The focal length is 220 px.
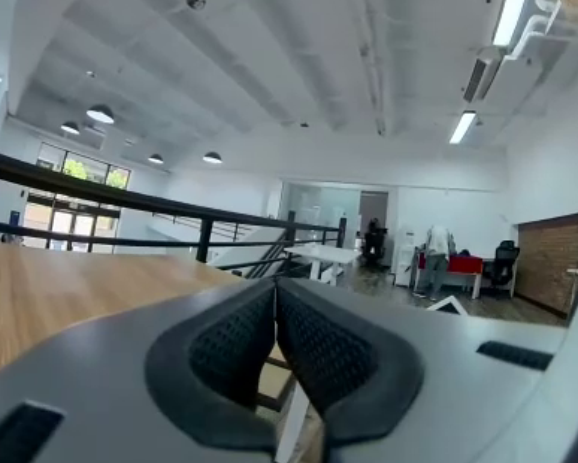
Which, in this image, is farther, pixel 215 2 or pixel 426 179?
pixel 426 179

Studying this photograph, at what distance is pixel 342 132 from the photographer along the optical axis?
5.602m

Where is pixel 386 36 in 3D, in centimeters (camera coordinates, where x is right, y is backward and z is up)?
(142.6, -223.7, 258.9)

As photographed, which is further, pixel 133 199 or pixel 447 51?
pixel 447 51

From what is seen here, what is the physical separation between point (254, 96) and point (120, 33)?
303.7 cm

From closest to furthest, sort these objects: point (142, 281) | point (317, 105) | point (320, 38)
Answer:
1. point (142, 281)
2. point (320, 38)
3. point (317, 105)

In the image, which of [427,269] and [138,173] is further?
[138,173]

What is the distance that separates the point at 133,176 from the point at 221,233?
4.131 m

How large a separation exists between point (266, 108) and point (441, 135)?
4.514 m

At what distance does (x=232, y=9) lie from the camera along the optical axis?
2113mm

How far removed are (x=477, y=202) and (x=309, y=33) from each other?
206.25 inches

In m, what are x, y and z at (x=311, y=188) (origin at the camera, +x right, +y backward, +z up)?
(0.682, -6.693, 1.257)

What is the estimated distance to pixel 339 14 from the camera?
6.721 ft

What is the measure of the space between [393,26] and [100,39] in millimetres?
5026

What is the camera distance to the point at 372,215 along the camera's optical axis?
649.7 cm

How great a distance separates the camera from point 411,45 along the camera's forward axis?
229.4 cm

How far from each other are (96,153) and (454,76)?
8842 mm

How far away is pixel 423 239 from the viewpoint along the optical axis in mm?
5212

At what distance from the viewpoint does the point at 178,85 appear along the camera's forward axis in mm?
3912

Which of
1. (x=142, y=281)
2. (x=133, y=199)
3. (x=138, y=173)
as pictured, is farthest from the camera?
(x=138, y=173)

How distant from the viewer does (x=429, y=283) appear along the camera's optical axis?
4492 mm

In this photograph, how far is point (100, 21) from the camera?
2.006 metres

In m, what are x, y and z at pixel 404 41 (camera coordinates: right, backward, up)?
(1.705, -2.251, 2.549)
